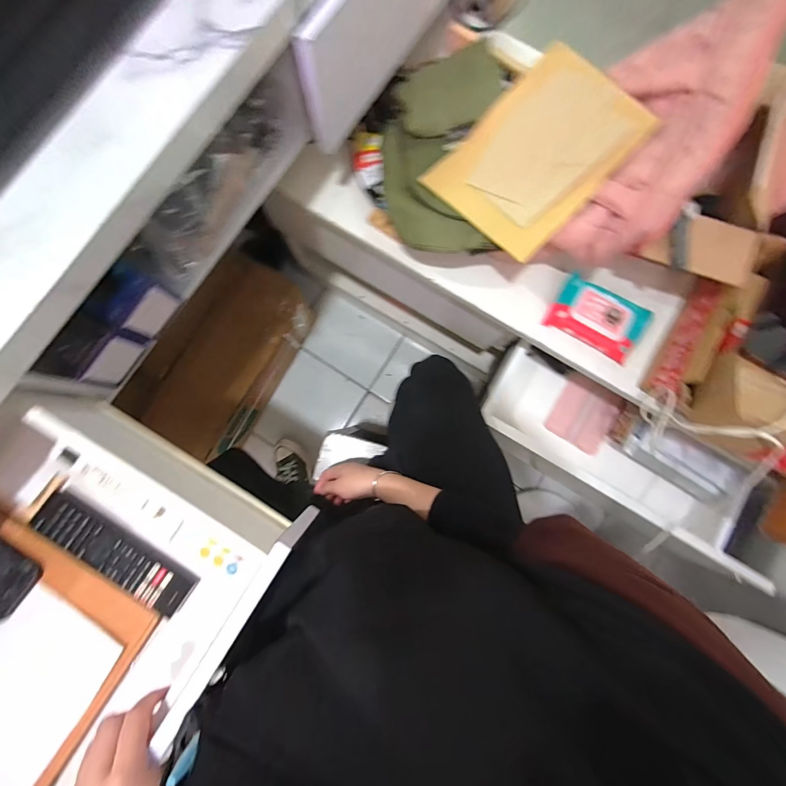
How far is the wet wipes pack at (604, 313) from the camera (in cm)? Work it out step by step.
Opposite edges: (556, 296), (640, 340)
Real size parallel to the image plane ≈ 16.0 cm
Size in pixels = √((640 - 556)² + (340 - 296)²) = 95 px
Focal length ≈ 350 px
Depth = focal length · real size / size in pixels = 350 · 16.0 / 95 = 58.9 cm
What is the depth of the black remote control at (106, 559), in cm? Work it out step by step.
Opposite edges: (42, 503), (184, 600)
Real size parallel to the image plane ≈ 19.7 cm
Size in pixels = √((184 - 42)² + (600 - 503)²) = 172 px
Depth = focal length · real size / size in pixels = 350 · 19.7 / 172 = 40.1 cm
